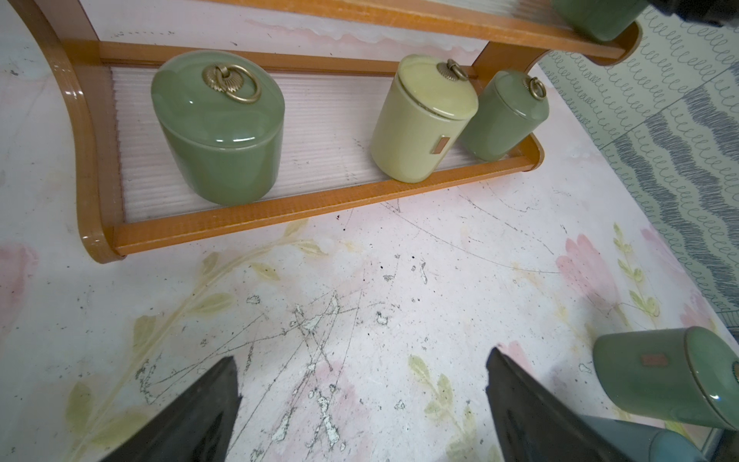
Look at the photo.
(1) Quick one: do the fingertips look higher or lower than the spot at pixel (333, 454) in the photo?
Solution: higher
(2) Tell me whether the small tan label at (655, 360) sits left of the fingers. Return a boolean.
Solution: false
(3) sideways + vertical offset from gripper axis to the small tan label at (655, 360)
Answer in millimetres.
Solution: 288 millimetres right, then 140 millimetres down
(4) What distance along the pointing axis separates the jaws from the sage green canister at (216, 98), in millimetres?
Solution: 101 millimetres
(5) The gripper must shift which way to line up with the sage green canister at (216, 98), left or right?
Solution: left
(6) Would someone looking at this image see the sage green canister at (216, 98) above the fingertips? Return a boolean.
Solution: true
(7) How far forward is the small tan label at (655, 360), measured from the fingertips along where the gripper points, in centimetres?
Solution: 10.9 centimetres
